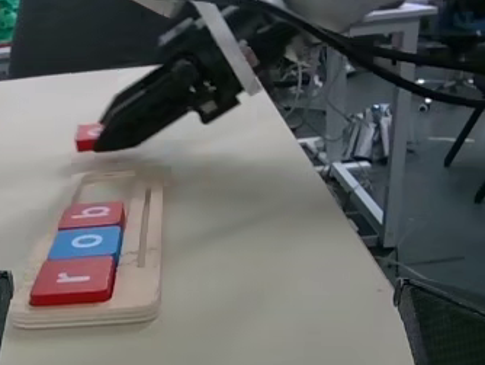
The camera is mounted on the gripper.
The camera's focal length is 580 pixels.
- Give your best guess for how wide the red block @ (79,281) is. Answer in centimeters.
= 3.4
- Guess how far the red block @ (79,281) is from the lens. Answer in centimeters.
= 24.0
